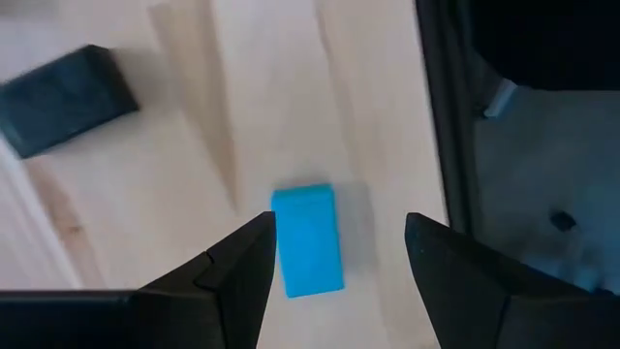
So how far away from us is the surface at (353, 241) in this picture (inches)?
7.7 inches

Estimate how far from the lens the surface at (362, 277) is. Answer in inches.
8.0 inches

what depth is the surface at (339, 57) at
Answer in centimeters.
16.8 centimeters

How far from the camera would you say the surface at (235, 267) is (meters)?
0.069 meters

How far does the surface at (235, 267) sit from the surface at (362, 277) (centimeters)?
14.9 centimeters

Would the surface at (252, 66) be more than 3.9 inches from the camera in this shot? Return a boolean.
True

